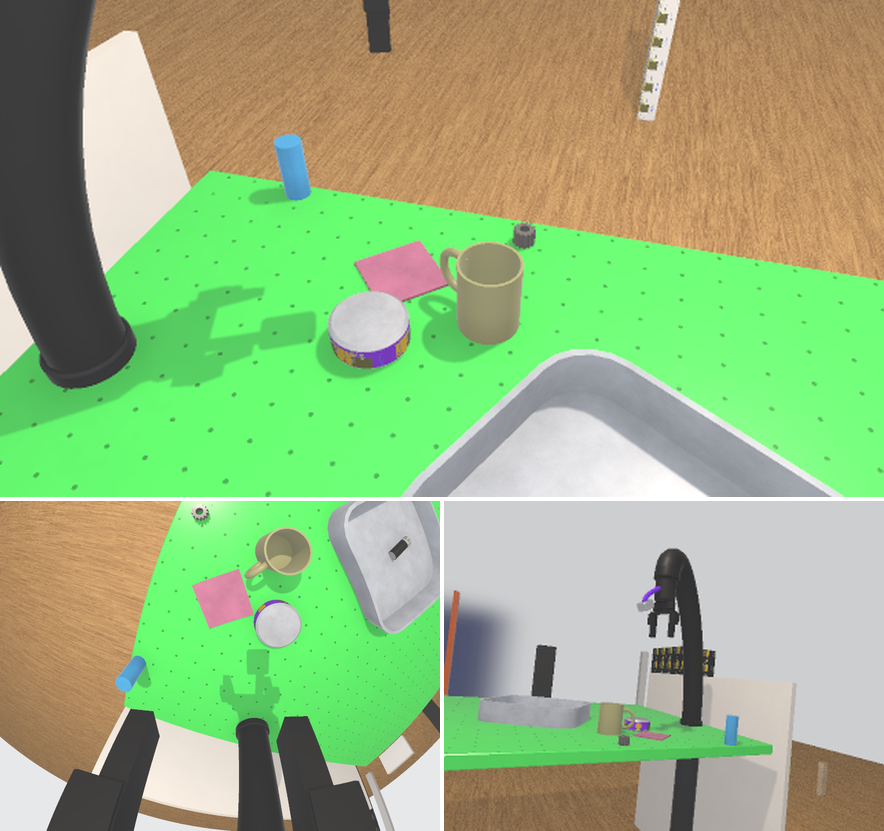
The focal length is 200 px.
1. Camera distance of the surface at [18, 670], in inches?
53.5 inches
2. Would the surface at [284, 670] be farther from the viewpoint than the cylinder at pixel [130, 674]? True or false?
true
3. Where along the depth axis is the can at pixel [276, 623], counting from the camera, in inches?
13.0 inches
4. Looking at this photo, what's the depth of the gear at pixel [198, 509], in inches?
10.1 inches
